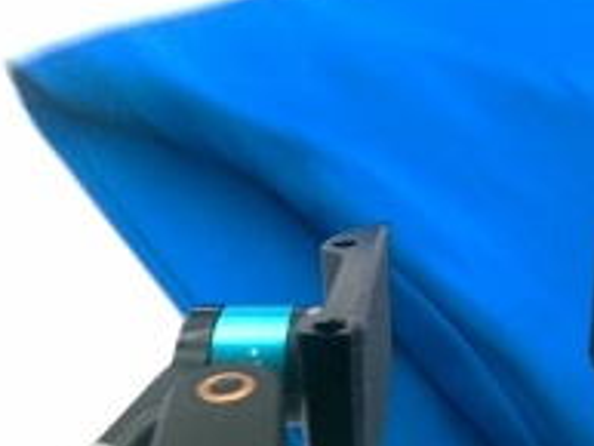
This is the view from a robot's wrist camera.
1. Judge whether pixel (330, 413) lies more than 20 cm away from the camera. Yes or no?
No.
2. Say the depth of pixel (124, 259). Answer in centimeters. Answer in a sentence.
The camera sees pixel (124, 259) at a depth of 17.8 cm.
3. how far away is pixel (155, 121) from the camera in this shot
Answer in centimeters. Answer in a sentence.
From the lens, pixel (155, 121) is about 19.6 cm away.
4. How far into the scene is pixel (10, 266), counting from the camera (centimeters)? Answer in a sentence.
The camera sees pixel (10, 266) at a depth of 17.7 cm.
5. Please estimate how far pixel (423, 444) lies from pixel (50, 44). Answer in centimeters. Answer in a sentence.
The Euclidean distance from pixel (423, 444) to pixel (50, 44) measures 15.9 cm.
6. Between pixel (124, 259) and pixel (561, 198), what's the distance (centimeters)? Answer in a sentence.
From pixel (124, 259) to pixel (561, 198) it is 12.0 cm.
